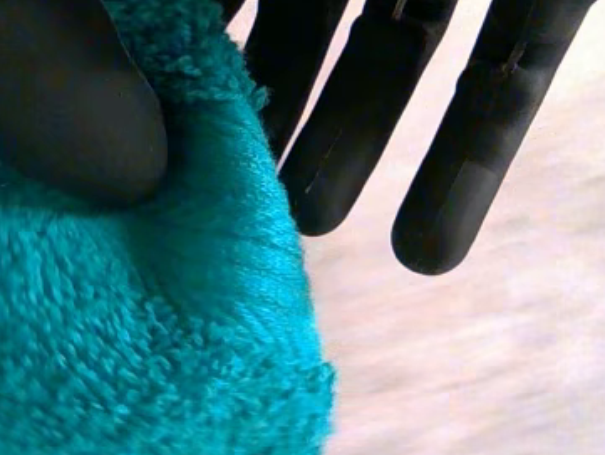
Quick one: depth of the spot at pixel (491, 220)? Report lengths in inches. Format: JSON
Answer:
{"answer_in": 27.0}
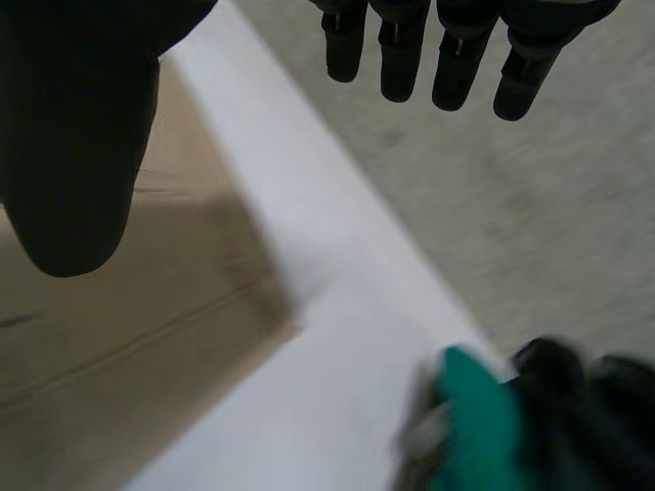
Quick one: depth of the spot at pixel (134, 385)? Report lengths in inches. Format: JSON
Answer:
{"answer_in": 7.0}
